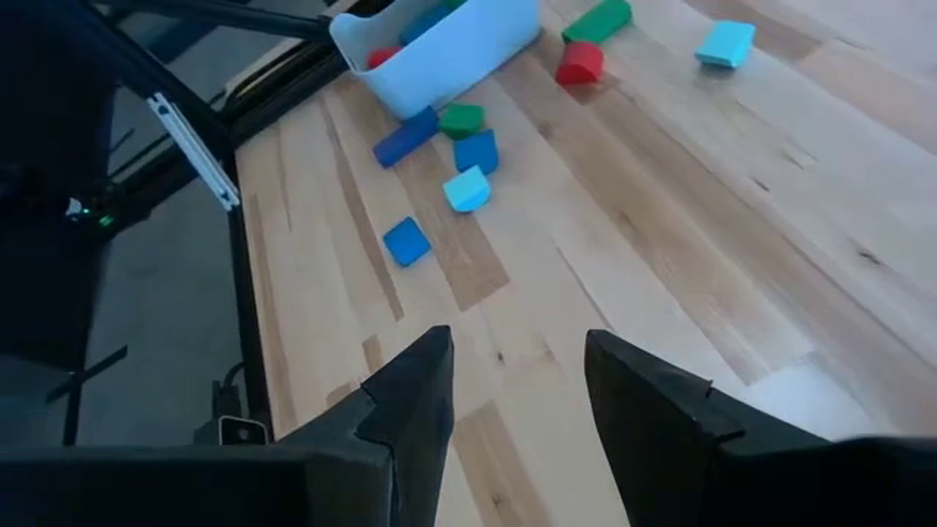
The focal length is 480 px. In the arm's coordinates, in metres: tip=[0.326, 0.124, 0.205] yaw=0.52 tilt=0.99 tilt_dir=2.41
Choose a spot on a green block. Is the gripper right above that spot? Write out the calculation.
Green block: at (463, 117)
Going straight down, the gripper lands at: (649, 476)
Offset right in the picture ≈ -0.107 m
Offset up in the picture ≈ 0.312 m
Picture right, in the arm's axes = (cos(yaw), sin(yaw)) = (cos(0.52), sin(0.52)) = (0.868, 0.497)
Picture up, in the arm's axes = (-sin(yaw), cos(yaw)) = (-0.497, 0.868)
Move = offset right · picture right + offset up · picture up = -0.107 · (0.868, 0.497) + 0.312 · (-0.497, 0.868) = (-0.248, 0.218) m
New position = tip + move = (0.326, 0.124) + (-0.248, 0.218) = (0.078, 0.342) m
Distance to move = √((-0.248)² + 0.218²) = 0.330 m
Lined up (within 0.02 m)? 0.330 ≥ 0.02, so no
